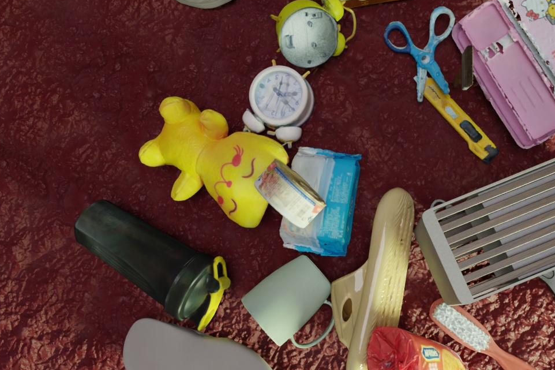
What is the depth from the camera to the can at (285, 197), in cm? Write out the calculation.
Opposite edges: (263, 171), (315, 216)
Physical size across the line of sight ≈ 8.5 cm
Size in the image = √((315 - 263)² + (216 - 171)²) = 69 px
Focal length ≈ 530 px
Distance = focal length · physical size / size in the image = 530 · 8.5 / 69 = 65.3 cm
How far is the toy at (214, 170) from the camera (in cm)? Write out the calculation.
Opposite edges: (141, 147), (268, 206)
Physical size across the line of sight ≈ 19.2 cm
Size in the image = √((268 - 141)² + (206 - 147)²) = 140 px
Distance = focal length · physical size / size in the image = 530 · 19.2 / 140 = 72.7 cm
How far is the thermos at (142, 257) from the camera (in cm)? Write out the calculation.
Opposite edges: (74, 225), (221, 299)
Physical size across the line of sight ≈ 22.7 cm
Size in the image = √((221 - 74)² + (299 - 225)²) = 165 px
Distance = focal length · physical size / size in the image = 530 · 22.7 / 165 = 72.9 cm
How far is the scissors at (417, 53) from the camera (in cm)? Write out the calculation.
Opposite edges: (443, 6), (444, 93)
Physical size across the line of sight ≈ 12.1 cm
Size in the image = √((444 - 443)² + (93 - 6)²) = 87 px
Distance = focal length · physical size / size in the image = 530 · 12.1 / 87 = 73.7 cm
